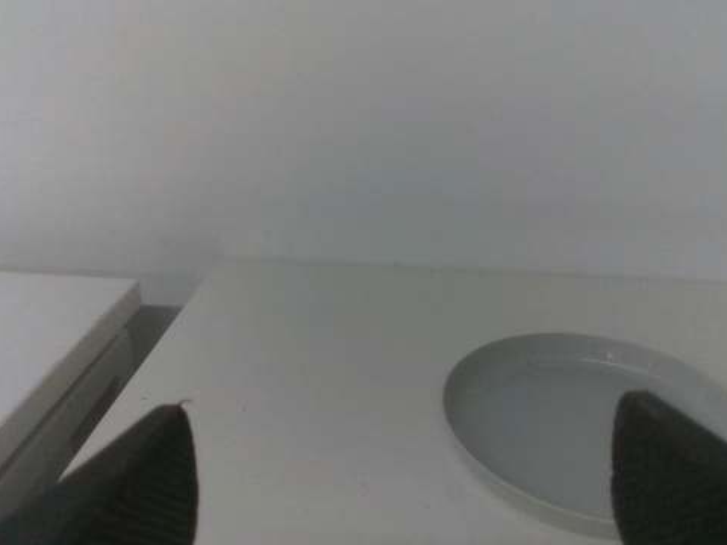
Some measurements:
How far apart sideways are the gripper tips and the grey bowl at x=602, y=427, and in what direction? Right by 0.137 meters
The grey bowl at x=602, y=427 — how far ahead of the fingertips along the approach axis? About 0.272 meters
